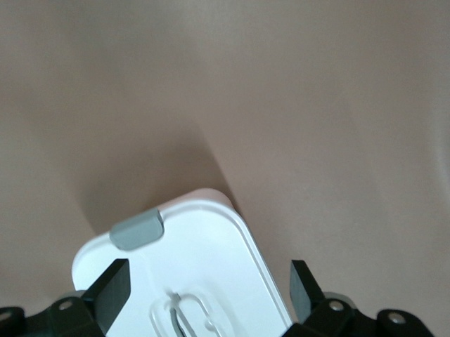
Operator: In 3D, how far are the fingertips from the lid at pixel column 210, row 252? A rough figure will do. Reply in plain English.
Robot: 0.16 metres.
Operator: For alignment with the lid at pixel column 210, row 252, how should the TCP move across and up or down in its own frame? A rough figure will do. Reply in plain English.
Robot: You'd move 0.01 metres to the left and 0.05 metres down.
